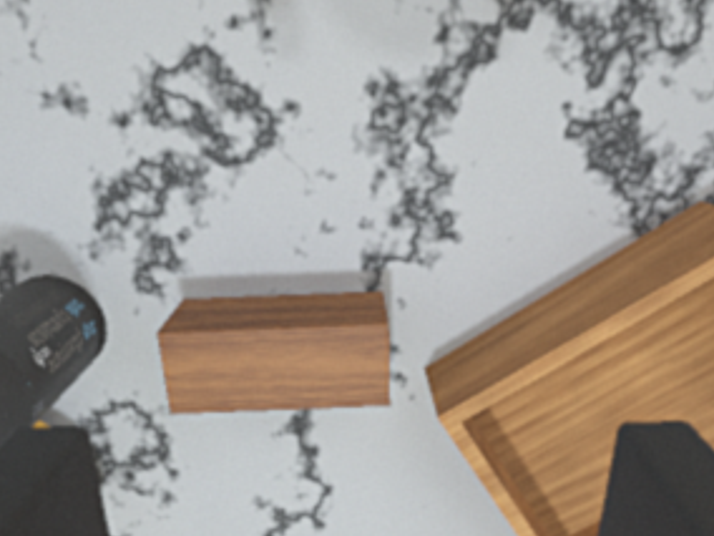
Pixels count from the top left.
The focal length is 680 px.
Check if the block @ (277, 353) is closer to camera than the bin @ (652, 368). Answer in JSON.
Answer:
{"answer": true}
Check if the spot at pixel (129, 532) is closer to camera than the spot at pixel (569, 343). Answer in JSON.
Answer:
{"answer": false}
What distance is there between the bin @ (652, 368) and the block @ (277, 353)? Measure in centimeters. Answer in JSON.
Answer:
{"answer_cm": 20.8}
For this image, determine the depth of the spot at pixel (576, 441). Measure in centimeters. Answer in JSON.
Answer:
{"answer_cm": 37.6}
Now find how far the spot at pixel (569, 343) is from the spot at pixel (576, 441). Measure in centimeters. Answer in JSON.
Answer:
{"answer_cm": 10.7}
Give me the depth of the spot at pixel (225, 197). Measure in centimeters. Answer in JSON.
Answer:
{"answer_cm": 34.6}
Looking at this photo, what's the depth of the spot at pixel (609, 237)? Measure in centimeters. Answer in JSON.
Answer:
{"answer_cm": 35.3}
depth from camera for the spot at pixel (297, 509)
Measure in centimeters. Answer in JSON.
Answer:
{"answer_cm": 38.8}
